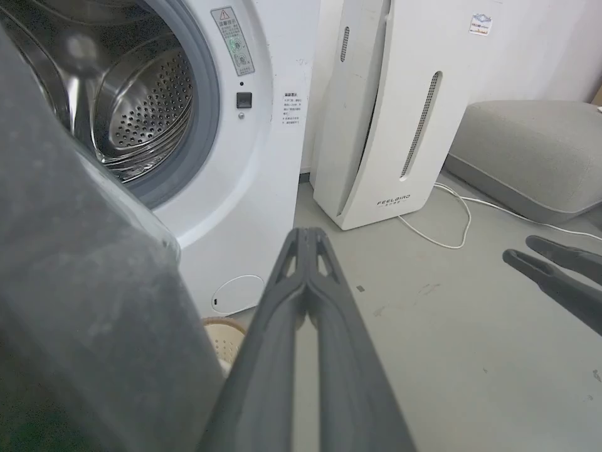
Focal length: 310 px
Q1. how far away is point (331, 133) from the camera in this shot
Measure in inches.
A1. about 36.5 in

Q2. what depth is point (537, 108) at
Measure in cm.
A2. about 114.7 cm

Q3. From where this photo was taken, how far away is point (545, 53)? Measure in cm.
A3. about 122.9 cm

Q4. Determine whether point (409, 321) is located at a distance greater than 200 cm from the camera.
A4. no

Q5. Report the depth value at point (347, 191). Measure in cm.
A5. about 94.3 cm

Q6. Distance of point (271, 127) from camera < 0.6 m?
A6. yes

